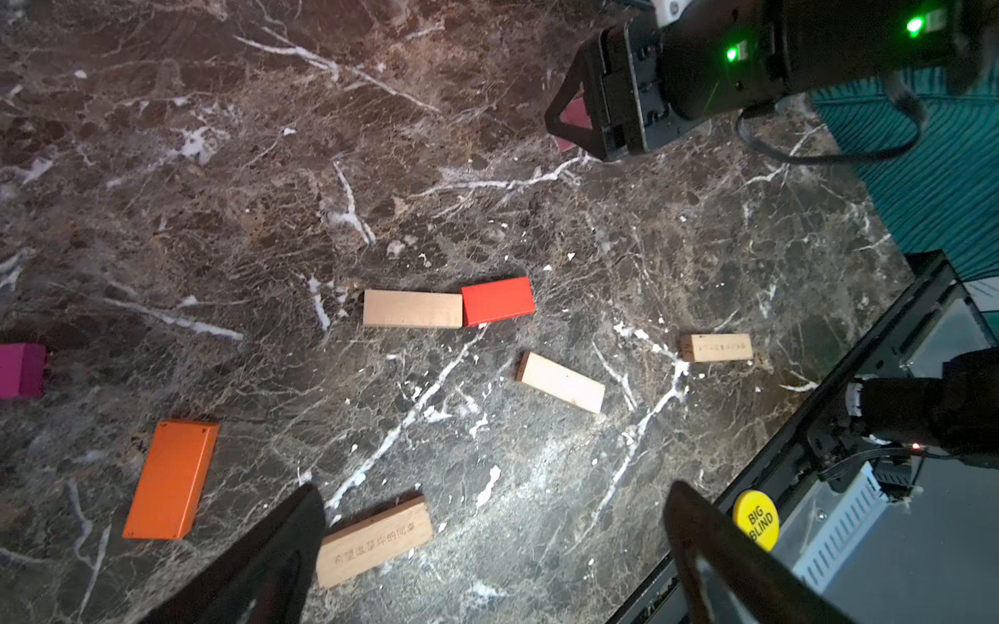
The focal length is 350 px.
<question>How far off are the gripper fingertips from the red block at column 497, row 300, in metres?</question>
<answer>0.202</answer>
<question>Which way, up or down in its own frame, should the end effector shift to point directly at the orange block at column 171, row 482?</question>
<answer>down</answer>
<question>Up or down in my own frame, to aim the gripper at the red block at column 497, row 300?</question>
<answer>down</answer>
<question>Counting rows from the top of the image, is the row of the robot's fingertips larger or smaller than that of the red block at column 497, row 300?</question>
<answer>larger</answer>
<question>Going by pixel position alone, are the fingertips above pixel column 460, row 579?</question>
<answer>yes</answer>
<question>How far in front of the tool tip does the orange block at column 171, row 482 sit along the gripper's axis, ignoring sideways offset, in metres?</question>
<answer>0.080</answer>
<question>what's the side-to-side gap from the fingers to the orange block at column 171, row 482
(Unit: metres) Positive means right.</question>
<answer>-0.191</answer>
